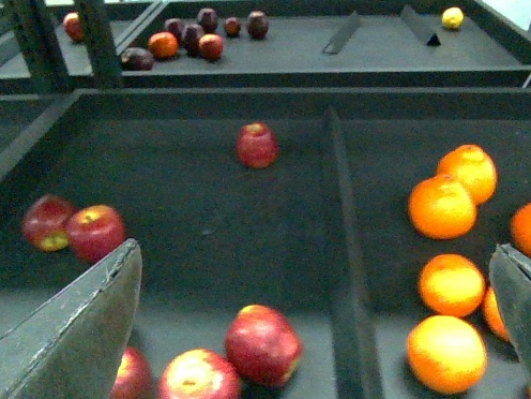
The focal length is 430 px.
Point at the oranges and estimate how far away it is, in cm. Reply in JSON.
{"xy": [441, 206], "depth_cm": 60.5}
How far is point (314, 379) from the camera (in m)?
0.461
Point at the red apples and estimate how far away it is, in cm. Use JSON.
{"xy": [260, 342], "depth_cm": 43.8}
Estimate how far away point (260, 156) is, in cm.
78.6
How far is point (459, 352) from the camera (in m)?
0.418
